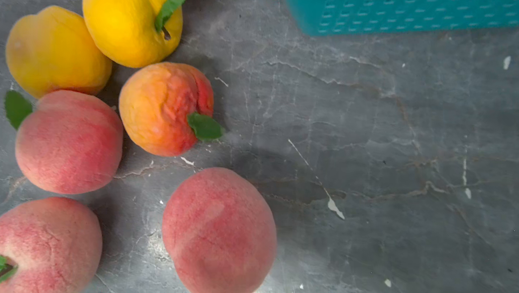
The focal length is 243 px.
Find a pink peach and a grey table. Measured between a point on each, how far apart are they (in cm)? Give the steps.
Pink peach: at (220, 236), depth ≈ 13.0 cm
Grey table: at (414, 150), depth ≈ 17.5 cm
Offset in the image plane ≈ 14.5 cm
Depth offset = 17.5 - 13.0 = 4.5 cm
Straight-line distance = √(offset in the image plane² + depth offset²) = √(14.5² + 4.5²) = 15.2 cm
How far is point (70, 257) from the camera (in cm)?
17.4
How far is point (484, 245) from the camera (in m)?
0.157
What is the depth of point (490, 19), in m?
0.154
